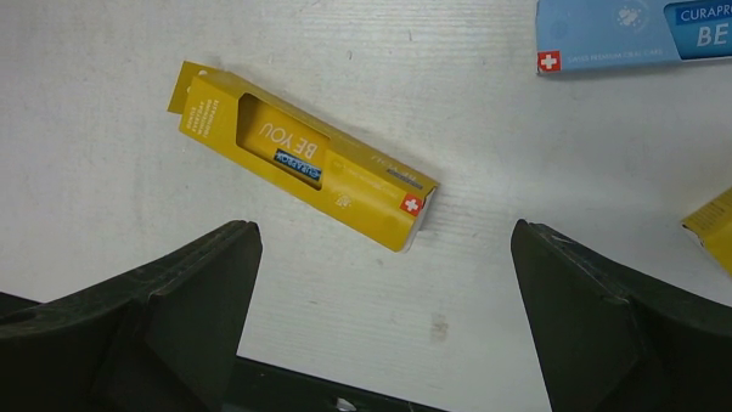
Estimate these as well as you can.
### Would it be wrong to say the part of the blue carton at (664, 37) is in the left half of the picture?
Yes.

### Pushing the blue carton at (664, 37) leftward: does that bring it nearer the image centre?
Yes.

